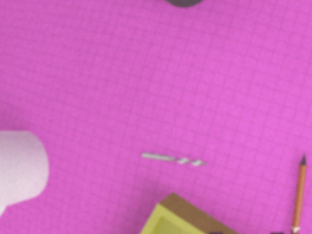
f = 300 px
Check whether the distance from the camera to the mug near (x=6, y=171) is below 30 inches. Yep.
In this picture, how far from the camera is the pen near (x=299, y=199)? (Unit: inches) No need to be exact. 10 inches.
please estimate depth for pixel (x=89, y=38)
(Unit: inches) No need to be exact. 14 inches.
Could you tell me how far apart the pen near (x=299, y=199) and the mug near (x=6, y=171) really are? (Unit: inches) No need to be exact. 12 inches.
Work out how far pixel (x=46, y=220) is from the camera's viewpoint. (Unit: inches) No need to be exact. 14 inches.
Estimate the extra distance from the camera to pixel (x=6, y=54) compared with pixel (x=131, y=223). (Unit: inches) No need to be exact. 3 inches.
